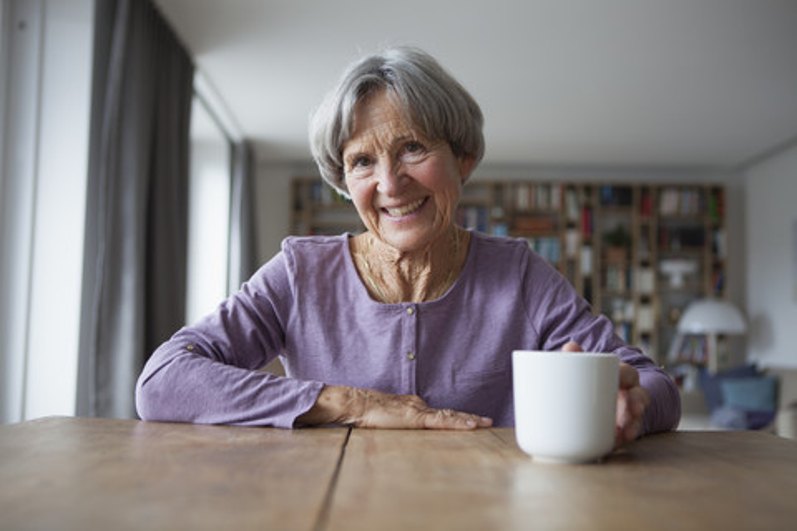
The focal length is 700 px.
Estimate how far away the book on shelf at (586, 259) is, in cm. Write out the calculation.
Edges: (586, 245), (586, 276)
Physical size ≈ 33.9 cm
Size in the image = 276 - 245 = 31 px
Distance = focal length × physical size / size in the image = 700 × 33.9 / 31 = 765.5 cm
